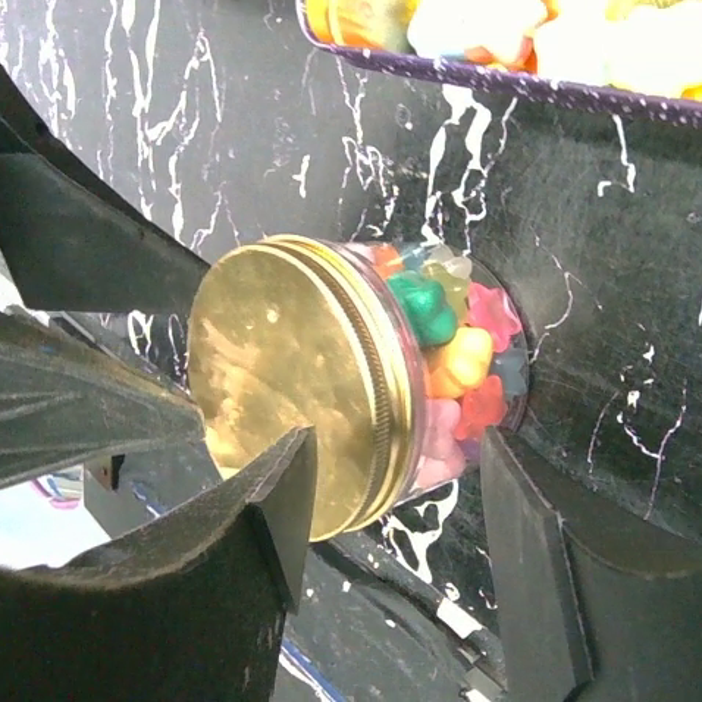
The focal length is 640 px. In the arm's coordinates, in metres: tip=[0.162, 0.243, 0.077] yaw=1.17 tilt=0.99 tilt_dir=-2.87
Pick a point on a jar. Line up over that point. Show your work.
Jar: pixel (288, 379)
Spot straight below the gripper: (404, 435)
Offset right in the image ~ -0.034 m
Offset up in the image ~ 0.009 m
Image right, in the arm's axes = (cos(yaw), sin(yaw)) = (cos(1.17), sin(1.17)) = (0.390, 0.921)
Image up, in the arm's axes = (-sin(yaw), cos(yaw)) = (-0.921, 0.390)
Move = offset right * image right + offset up * image up = -0.034 * (0.390, 0.921) + 0.009 * (-0.921, 0.390) = (-0.022, -0.028) m
Goal = tip + move = (0.162, 0.243) + (-0.022, -0.028) = (0.140, 0.215) m
Distance to move = sqrt((-0.022)**2 + (-0.028)**2) = 0.036 m
Lined up already (within 0.02 m)? 0.036 >= 0.02, so no
